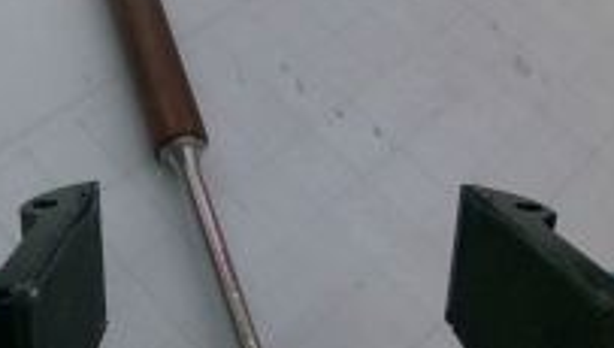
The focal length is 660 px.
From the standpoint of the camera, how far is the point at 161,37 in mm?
208

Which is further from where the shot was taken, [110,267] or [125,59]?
[125,59]

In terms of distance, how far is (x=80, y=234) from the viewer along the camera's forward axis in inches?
3.40

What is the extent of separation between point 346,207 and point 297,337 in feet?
0.153

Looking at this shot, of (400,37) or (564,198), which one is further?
(400,37)

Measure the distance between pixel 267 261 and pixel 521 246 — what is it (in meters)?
0.111

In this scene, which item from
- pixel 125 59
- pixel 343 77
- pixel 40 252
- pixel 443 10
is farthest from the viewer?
pixel 443 10

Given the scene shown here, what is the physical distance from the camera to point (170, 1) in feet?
0.776

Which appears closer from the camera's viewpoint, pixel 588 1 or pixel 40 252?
pixel 40 252

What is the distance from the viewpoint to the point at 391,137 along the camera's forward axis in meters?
0.230

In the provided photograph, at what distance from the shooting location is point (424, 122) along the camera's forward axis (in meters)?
0.238

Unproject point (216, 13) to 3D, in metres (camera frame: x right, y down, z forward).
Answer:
(-0.034, -0.058, 0.239)

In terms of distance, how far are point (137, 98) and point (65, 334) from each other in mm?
135

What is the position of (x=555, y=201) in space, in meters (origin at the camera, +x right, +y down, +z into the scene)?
(0.083, 0.010, 0.235)

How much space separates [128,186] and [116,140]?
0.055 ft

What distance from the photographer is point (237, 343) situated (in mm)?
175

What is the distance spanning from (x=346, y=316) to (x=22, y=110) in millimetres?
117

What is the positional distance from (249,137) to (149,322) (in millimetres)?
70

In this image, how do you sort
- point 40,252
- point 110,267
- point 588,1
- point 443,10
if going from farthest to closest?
point 588,1, point 443,10, point 110,267, point 40,252

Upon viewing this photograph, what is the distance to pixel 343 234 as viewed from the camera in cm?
20.5

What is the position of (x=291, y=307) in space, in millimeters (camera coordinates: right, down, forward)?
(-5, 38, 188)

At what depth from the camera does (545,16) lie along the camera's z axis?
0.287 m

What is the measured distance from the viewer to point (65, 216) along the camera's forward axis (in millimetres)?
87
